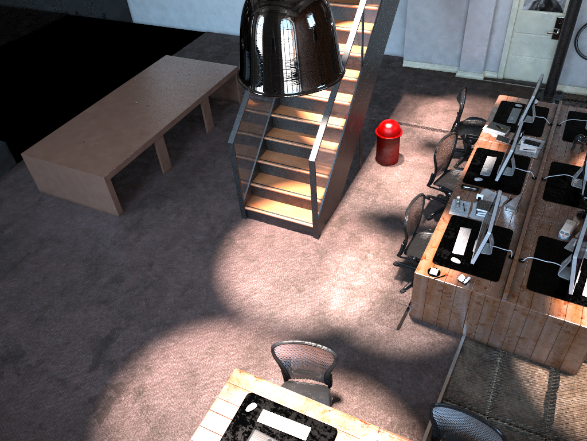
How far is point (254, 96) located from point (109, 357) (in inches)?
144

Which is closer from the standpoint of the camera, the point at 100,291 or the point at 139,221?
the point at 100,291

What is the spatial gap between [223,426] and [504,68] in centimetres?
847

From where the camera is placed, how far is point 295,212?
6.99 m

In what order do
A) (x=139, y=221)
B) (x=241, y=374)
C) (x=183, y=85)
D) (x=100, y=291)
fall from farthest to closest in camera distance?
(x=183, y=85) → (x=139, y=221) → (x=100, y=291) → (x=241, y=374)

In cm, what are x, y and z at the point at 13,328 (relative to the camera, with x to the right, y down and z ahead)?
(-335, 129, 609)

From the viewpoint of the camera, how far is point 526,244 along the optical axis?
5.51m

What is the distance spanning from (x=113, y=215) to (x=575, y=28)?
322 inches

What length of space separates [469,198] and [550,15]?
15.8 ft

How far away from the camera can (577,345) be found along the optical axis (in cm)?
486

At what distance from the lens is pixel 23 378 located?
5.56 metres

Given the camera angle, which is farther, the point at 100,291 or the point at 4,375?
the point at 100,291

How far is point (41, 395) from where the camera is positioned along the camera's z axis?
5.39m

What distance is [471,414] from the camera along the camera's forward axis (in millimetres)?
3801

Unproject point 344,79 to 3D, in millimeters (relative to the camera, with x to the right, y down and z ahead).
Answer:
(641, -1758, 6351)

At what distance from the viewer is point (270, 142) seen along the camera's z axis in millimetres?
7252

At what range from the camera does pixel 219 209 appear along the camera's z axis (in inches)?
294

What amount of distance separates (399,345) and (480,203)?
6.22 ft

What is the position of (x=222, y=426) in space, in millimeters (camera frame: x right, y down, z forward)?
(-592, 1710, 4218)

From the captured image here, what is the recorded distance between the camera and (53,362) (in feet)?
18.7

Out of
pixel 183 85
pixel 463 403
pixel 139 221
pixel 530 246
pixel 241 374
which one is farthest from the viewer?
pixel 183 85

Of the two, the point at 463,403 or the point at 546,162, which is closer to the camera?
the point at 463,403

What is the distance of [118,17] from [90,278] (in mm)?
9030
